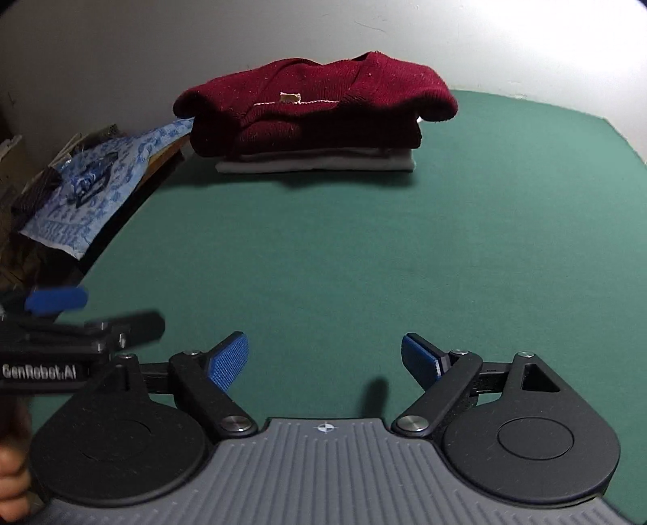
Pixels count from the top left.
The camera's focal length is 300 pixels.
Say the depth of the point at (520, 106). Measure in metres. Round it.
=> 0.50 m
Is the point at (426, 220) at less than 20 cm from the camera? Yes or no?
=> No
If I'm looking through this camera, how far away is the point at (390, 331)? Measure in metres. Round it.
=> 0.23 m
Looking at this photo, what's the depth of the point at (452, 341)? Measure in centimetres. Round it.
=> 22 cm
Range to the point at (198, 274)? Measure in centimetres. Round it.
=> 31 cm
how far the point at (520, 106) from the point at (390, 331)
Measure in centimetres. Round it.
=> 62 cm
